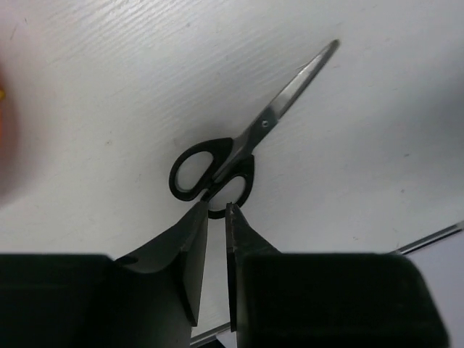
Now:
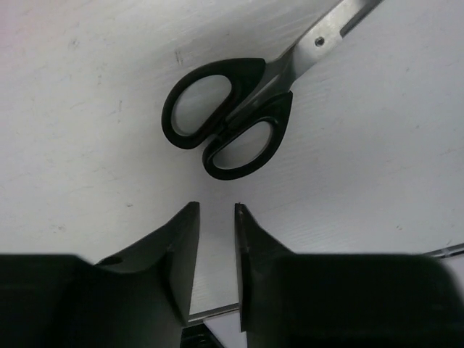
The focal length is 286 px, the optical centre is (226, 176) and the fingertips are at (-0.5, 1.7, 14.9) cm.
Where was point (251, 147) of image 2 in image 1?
[232, 194]
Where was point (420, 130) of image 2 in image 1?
[348, 167]
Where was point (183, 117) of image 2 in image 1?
[183, 180]
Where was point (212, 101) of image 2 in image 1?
[202, 167]
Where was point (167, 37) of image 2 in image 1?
[167, 130]
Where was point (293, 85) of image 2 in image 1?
[254, 150]
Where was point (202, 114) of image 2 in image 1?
[196, 176]
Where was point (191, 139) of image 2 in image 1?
[189, 193]
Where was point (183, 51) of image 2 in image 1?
[179, 139]
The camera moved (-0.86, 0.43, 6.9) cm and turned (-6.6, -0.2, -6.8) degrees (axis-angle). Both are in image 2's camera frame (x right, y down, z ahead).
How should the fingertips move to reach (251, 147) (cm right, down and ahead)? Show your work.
Match in image 1: (232, 194)
Lens distortion: small
Without the rotation = (232, 194) rotated by (6.6, 0.2, 6.8) degrees = (233, 162)
Parallax in x = 233 - 251 = -18 px
Pixels from centre = 233 - 226 = 7 px
Depth = (focal length · move right - pixels from centre · move ahead) / parallax = (286 · (-0.86) - 7 · 6.9) / (-18) = (-245.96 - 48.3) / (-18) = -294.26 / (-18) = 16.3 cm
Right of the camera = (x - centre x) · depth / focal length = (251 - 226) · 16.3 / 286 = 1.4 cm
Down from the camera = (y - centre y) · depth / focal length = (147 - 176) · 16.3 / 286 = -1.7 cm
From the fingertips = (right, down, depth) - fingertips = (1.4, -1.7, 16.3) - (-0.5, 1.7, 14.9) = (1.9, -3.4, 1.4) cm
Is that point where the fingertips would close? no
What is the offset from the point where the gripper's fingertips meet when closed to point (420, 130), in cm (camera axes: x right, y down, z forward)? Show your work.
Match in image 1: (348, 167)
Lens distortion: small
Without the rotation = (348, 167) rotated by (6.6, 0.2, 6.8) degrees = (352, 149)
Parallax in x = 352 - 420 = -68 px
Pixels from centre = 352 - 226 = 126 px
Depth = (focal length · move right - pixels from centre · move ahead) / parallax = (286 · (-0.86) - 126 · 6.9) / (-68) = (-245.96 - 869.4) / (-68) = -1115.36 / (-68) = 16.4 cm
Right of the camera = (x - centre x) · depth / focal length = (420 - 226) · 16.4 / 286 = 11.1 cm
Down from the camera = (y - centre y) · depth / focal length = (130 - 176) · 16.4 / 286 = -2.6 cm
From the fingertips = (right, down, depth) - fingertips = (11.1, -2.6, 16.4) - (-0.5, 1.7, 14.9) = (11.6, -4.3, 1.5) cm
Is that point where the fingertips would close? no
